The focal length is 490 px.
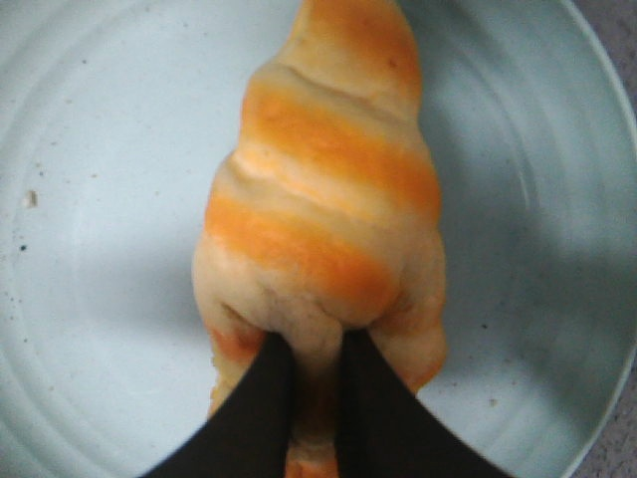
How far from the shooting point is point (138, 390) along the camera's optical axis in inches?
5.86

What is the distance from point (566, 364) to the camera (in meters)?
0.146

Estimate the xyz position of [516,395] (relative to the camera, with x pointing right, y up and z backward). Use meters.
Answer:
(0.061, -0.052, -0.154)

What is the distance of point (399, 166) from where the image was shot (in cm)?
10.3

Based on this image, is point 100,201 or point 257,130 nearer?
point 257,130

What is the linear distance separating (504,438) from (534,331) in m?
0.035

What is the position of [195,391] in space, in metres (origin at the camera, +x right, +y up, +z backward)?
(-0.039, -0.050, -0.151)

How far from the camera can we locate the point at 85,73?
12.9 cm

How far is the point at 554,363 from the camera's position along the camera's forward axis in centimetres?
14.8

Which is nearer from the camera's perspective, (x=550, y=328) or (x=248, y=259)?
(x=248, y=259)

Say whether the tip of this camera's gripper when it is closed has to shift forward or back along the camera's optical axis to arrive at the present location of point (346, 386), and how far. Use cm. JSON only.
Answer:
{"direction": "back", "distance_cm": 2.2}

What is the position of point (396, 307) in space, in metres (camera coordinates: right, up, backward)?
(0.017, -0.018, -0.110)

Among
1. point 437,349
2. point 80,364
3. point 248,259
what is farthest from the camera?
point 80,364

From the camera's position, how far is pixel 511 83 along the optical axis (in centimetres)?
13.5

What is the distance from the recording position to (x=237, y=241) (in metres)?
0.097

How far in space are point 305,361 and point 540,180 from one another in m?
0.092

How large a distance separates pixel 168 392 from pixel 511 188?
0.120 metres

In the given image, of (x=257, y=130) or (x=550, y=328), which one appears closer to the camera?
(x=257, y=130)

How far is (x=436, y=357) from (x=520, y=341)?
0.153ft

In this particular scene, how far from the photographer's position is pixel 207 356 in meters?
0.149

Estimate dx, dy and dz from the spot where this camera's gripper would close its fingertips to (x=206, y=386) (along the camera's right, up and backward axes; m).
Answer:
(-0.036, -0.017, -0.034)

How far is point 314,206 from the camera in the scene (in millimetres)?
97

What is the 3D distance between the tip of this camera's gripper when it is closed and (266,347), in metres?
0.023

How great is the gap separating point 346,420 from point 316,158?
0.052 metres

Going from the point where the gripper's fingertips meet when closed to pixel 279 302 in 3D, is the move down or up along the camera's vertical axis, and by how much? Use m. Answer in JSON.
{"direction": "up", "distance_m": 0.017}

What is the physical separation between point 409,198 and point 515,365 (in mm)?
83

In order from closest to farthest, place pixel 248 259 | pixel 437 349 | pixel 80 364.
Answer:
pixel 248 259 → pixel 437 349 → pixel 80 364
